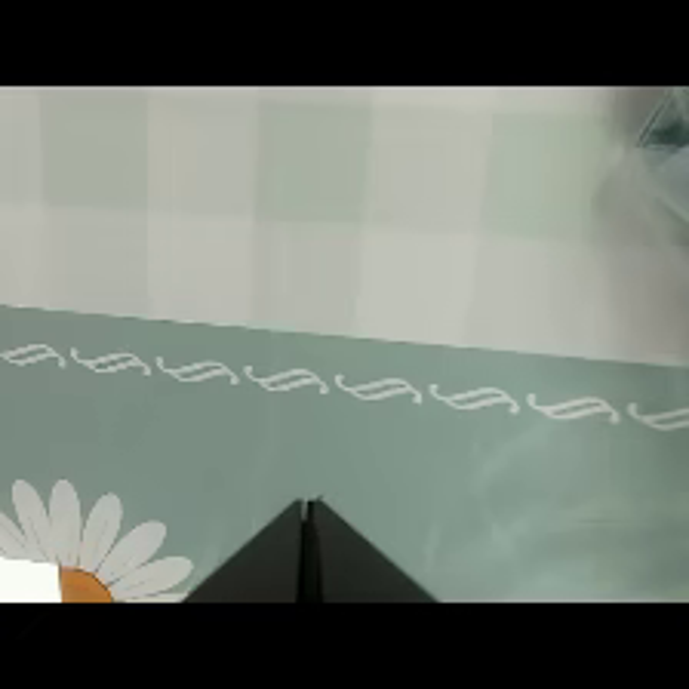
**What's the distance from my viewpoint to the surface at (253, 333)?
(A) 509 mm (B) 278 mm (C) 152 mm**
B

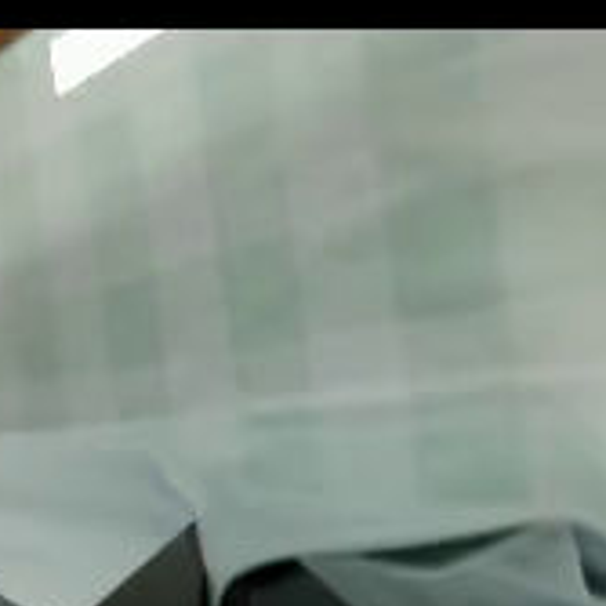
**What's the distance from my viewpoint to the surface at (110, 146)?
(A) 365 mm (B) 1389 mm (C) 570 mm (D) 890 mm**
A

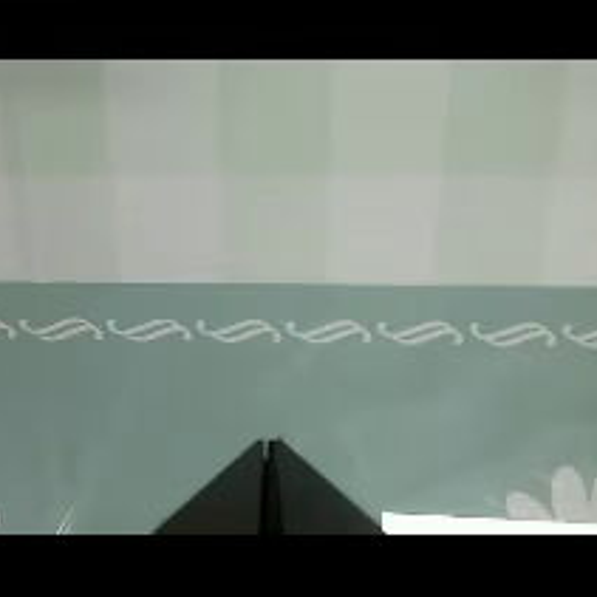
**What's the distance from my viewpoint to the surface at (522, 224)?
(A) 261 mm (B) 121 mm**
A

